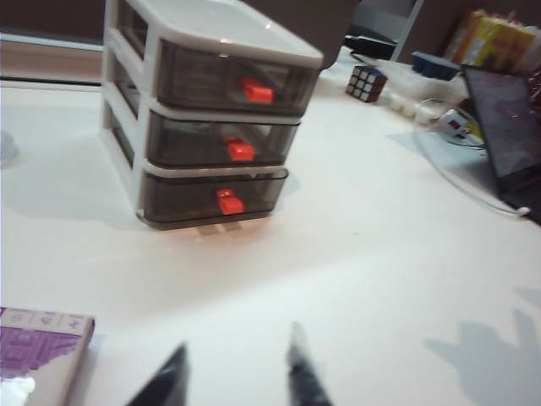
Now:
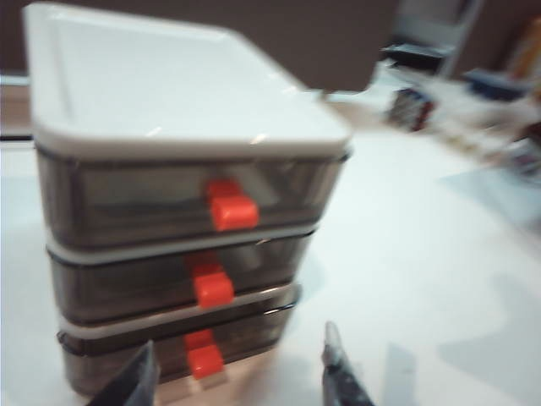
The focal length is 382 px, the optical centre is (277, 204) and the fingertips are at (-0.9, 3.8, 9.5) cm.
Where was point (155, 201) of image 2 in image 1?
[213, 82]
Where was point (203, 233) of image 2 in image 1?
[236, 111]
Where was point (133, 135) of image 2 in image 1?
[209, 37]
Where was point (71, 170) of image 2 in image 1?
[174, 52]
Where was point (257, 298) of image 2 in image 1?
[262, 171]
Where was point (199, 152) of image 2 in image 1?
[239, 54]
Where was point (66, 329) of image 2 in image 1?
[149, 170]
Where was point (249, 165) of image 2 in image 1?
[265, 68]
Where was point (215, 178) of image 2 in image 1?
[244, 74]
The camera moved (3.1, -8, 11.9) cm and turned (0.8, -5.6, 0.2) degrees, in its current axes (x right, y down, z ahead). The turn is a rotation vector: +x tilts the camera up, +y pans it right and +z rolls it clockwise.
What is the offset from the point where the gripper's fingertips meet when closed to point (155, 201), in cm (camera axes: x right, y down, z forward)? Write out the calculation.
In image 1: (213, 82)
Lens distortion: small
With the camera's turn undone = (213, 82) rotated by (-0.8, 5.6, -0.2) degrees = (251, 89)
Parallax in y = 89 - 201 = -112 px
Pixels from centre = 89 - 204 = -115 px
Depth = (focal length * move down - pixels from centre * move ahead) / parallax = (382 * (-8) - (-115) * 11.9) / (-112) = (-3056 - (-1368.5)) / (-112) = -1687.5 / (-112) = 15.1 cm
Right of the camera = (x - centre x) * depth / focal length = (155 - 277) * 15.1 / 382 = -4.8 cm
Down from the camera = (y - centre y) * depth / focal length = (201 - 204) * 15.1 / 382 = -0.1 cm
Offset = (right, down, depth) - fingertips = (-4.8, -0.1, 15.1) - (-0.9, 3.8, 9.5) = (-3.9, -3.9, 5.6) cm
Would the fingertips close on that exact spot? no
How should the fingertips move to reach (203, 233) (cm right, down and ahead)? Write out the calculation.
In image 1: (236, 111)
Lens distortion: small
With the camera's turn undone = (236, 111) rotated by (-0.8, 5.6, -0.2) degrees = (273, 117)
Parallax in y = 117 - 233 = -116 px
Pixels from centre = 117 - 204 = -87 px
Depth = (focal length * move down - pixels from centre * move ahead) / parallax = (382 * (-8) - (-87) * 11.9) / (-116) = (-3056 - (-1035.3)) / (-116) = -2020.7 / (-116) = 17.4 cm
Right of the camera = (x - centre x) * depth / focal length = (203 - 277) * 17.4 / 382 = -3.4 cm
Down from the camera = (y - centre y) * depth / focal length = (233 - 204) * 17.4 / 382 = 1.3 cm
Offset = (right, down, depth) - fingertips = (-3.4, 1.3, 17.4) - (-0.9, 3.8, 9.5) = (-2.5, -2.5, 7.9) cm
Would the fingertips close on that exact spot? no
